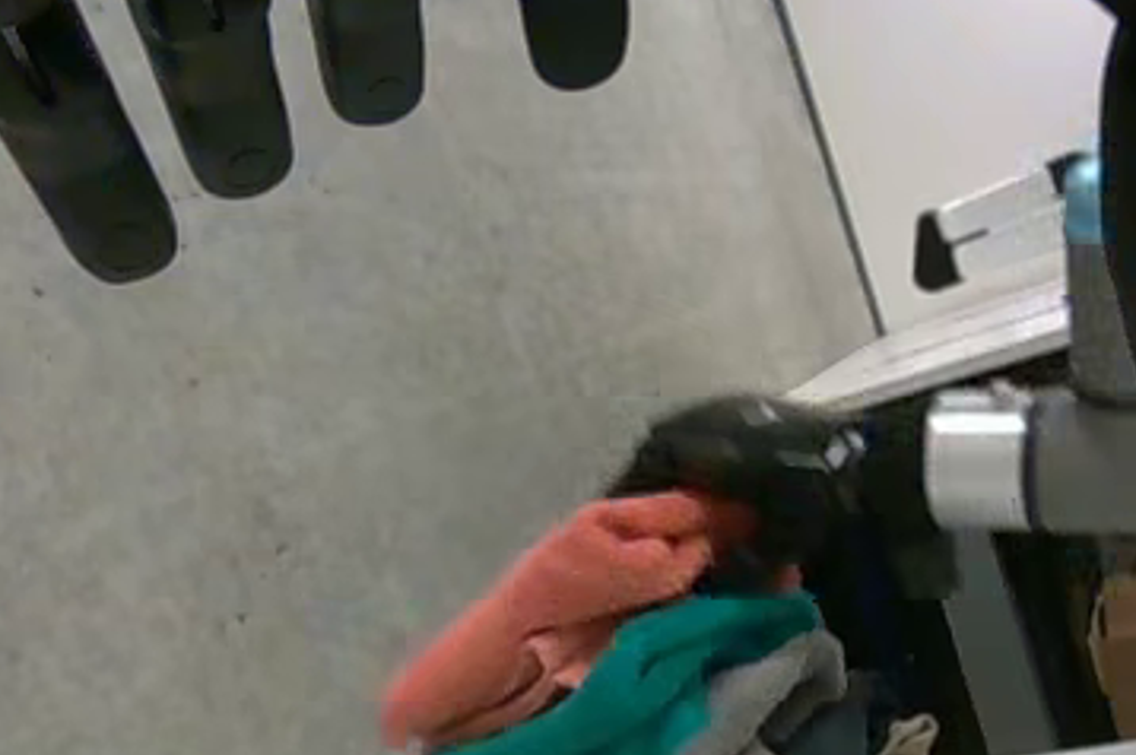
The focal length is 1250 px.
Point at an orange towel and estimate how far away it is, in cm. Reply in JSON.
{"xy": [620, 556], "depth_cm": 56.9}
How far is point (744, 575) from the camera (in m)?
0.613
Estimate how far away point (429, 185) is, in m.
1.270
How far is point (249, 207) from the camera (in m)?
1.019
